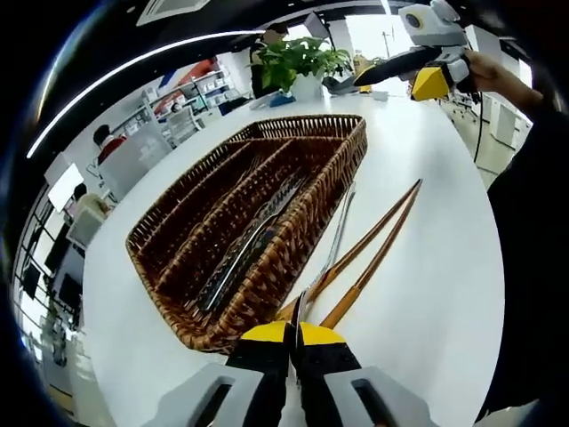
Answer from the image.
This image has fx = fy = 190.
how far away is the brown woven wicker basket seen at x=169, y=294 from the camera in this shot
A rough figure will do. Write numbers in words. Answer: six inches
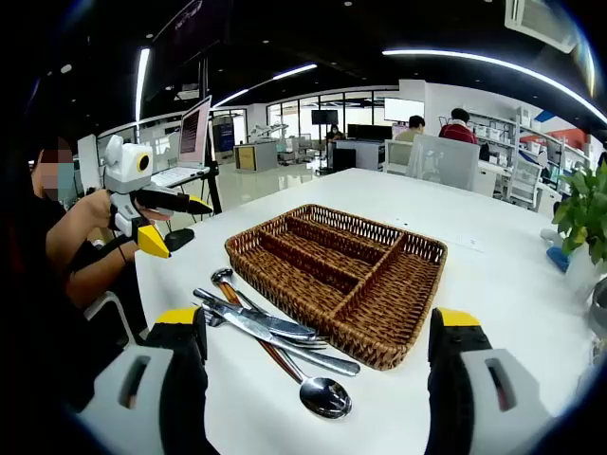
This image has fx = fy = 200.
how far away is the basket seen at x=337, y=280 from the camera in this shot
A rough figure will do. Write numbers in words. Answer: twelve inches
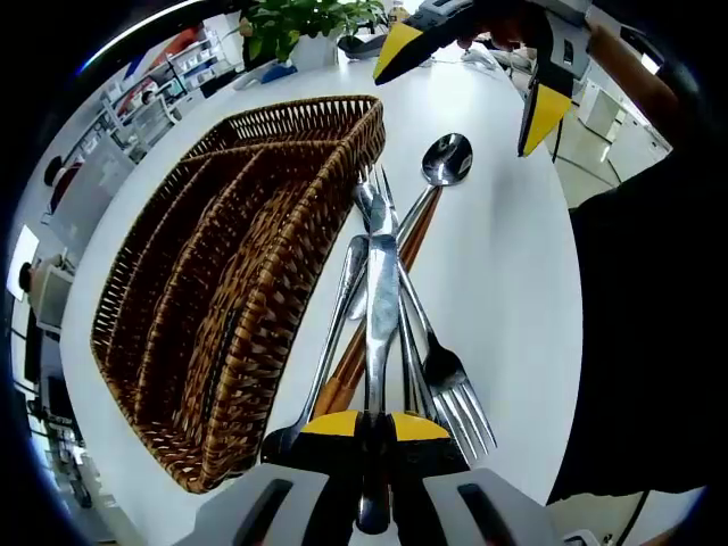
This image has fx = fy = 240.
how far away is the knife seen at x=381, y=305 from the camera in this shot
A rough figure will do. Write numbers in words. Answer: six inches
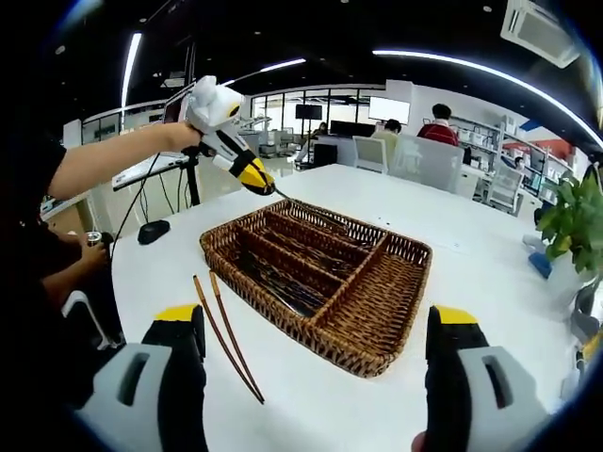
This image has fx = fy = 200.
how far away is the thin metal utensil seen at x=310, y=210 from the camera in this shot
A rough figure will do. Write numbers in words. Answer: eighteen inches
